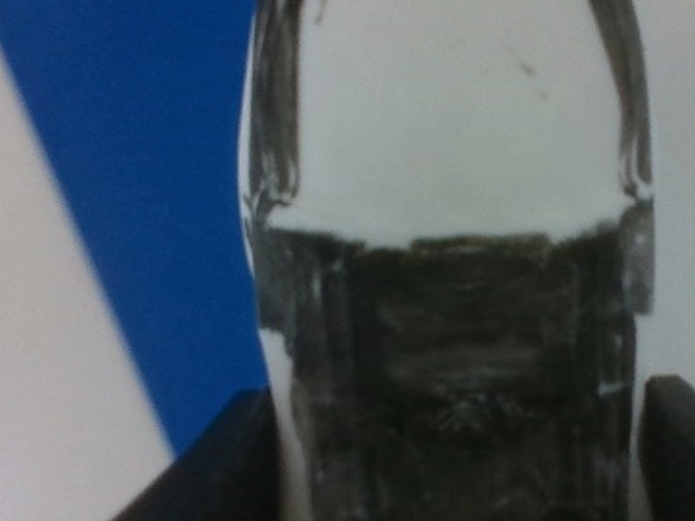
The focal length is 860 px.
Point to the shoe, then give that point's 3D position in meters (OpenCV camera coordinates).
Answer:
(447,272), at (0.011, 0.001, 0.092)

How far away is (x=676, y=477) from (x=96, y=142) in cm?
13.5

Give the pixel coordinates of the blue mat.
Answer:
[117, 117]

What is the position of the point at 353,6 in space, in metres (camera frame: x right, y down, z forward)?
(0.001, -0.027, 0.093)

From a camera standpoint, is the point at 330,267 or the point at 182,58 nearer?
the point at 330,267

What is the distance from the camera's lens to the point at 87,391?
0.210 meters

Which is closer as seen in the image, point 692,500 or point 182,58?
point 692,500

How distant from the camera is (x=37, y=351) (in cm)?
20.5

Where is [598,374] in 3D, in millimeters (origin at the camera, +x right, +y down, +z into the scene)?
(65, 30, 220)

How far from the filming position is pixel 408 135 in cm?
9.2

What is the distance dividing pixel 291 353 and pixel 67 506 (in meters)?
0.146

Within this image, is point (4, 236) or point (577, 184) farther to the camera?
point (4, 236)

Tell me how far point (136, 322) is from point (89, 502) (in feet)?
0.164

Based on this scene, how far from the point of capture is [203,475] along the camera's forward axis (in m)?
0.096

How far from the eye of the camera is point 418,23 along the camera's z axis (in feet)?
0.301

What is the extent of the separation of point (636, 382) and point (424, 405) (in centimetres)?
15.4

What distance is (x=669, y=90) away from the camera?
7.58 inches

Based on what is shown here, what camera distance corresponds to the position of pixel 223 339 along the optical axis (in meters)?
0.209

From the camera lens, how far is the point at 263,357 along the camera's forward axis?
21.3cm
